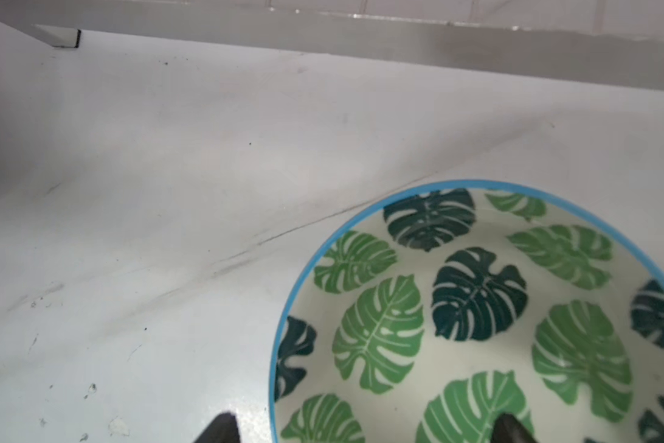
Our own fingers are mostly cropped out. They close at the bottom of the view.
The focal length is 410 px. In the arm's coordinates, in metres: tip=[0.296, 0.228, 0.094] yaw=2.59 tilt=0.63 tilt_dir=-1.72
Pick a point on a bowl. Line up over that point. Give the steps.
Bowl: at (475, 305)
Going straight down, the gripper lands at: (406, 356)
Offset right in the image ≈ 0.027 m
Offset up in the image ≈ 0.019 m
Image right, in the arm's axes = (cos(yaw), sin(yaw)) = (cos(2.59), sin(2.59)) = (-0.852, 0.524)
Image up, in the arm's axes = (-sin(yaw), cos(yaw)) = (-0.524, -0.852)
Move = offset right × image right + offset up × image up = 0.027 × (-0.852, 0.524) + 0.019 × (-0.524, -0.852) = (-0.033, -0.002) m
New position = tip + move = (0.296, 0.228) + (-0.033, -0.002) = (0.263, 0.226) m
Length of the move = √((-0.033)² + (-0.002)²) = 0.033 m
Lined up to begin with (within 0.02 m)? 0.033 ≥ 0.02, so no
